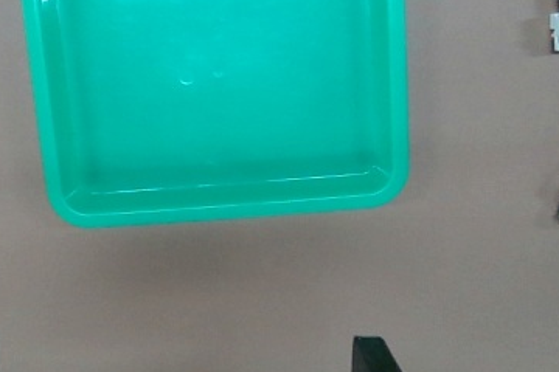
Hey, is the hand aimed at the green tray at pixel [218, 78] to within about 39 millimeters? True or false?
False.
How far forward is the green tray at pixel [218, 78], measured from the fingertips along where the gripper points?
~405 millimeters.
